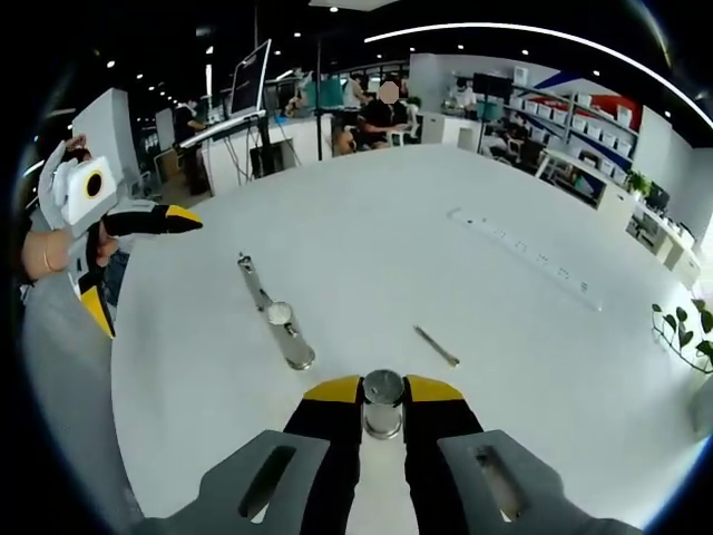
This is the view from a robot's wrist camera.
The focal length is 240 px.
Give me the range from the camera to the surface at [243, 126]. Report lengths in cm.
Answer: Roughly 52.4 cm
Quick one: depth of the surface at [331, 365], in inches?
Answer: Roughly 7.3 in
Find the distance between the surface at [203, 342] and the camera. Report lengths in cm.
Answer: Roughly 19.1 cm
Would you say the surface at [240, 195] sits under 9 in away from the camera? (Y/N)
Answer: N
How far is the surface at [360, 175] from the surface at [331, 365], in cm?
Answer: Roughly 45.5 cm
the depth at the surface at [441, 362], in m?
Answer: Roughly 0.187 m
